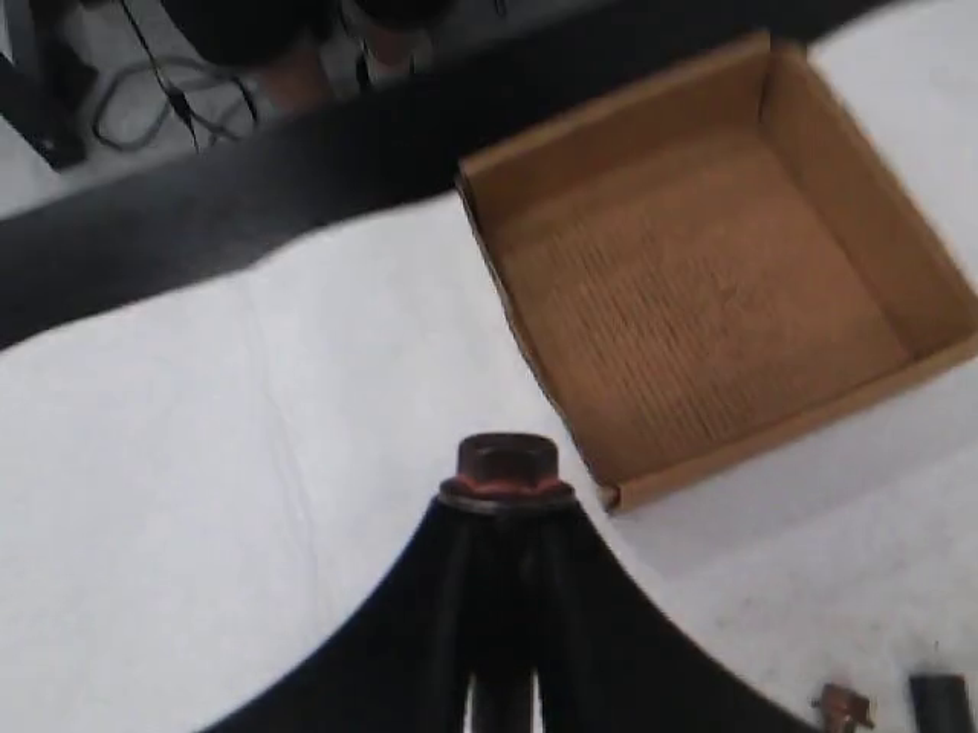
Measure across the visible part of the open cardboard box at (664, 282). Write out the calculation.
Actual size ≈ 19.6 cm
Endpoints: (521, 347), (896, 179)
Apparent size = sqrt((896 - 521)^2 + (347 - 179)^2) = 411 px
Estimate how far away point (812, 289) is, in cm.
39.9
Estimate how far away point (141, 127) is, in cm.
136.5
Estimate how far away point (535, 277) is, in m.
0.400
